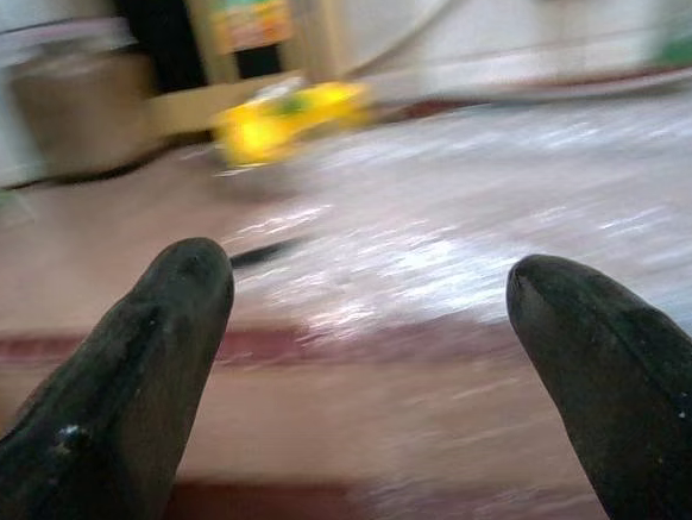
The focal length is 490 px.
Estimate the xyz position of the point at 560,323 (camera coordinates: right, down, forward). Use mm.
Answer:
(37, 11, 83)

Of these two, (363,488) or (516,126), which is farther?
(516,126)

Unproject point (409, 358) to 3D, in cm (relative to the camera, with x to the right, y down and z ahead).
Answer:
(2.2, 3.5, 17.0)

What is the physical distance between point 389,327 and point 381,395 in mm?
27

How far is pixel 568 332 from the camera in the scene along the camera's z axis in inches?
3.17

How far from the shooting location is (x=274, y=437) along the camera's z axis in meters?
0.206

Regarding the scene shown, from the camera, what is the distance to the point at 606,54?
0.615m

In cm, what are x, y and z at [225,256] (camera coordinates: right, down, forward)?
(-2.6, -0.1, 10.4)

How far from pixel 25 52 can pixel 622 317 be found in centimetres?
54.6

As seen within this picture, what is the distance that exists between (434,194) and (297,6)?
0.364m

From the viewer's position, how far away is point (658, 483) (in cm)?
6.2

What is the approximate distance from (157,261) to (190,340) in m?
0.022

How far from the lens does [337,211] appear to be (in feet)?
0.769

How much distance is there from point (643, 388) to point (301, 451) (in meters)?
0.167

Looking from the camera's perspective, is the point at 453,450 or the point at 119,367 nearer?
the point at 119,367

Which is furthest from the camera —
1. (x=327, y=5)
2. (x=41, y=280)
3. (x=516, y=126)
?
(x=327, y=5)

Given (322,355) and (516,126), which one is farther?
(516,126)

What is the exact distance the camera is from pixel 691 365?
0.062 m

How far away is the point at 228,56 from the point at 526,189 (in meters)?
0.415

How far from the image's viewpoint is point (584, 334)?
0.248ft

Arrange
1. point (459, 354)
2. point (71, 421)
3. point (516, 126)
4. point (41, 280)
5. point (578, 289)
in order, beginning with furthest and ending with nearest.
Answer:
1. point (41, 280)
2. point (516, 126)
3. point (459, 354)
4. point (578, 289)
5. point (71, 421)

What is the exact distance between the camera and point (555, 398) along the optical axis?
3.45 inches

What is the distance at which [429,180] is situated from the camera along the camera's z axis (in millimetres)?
235
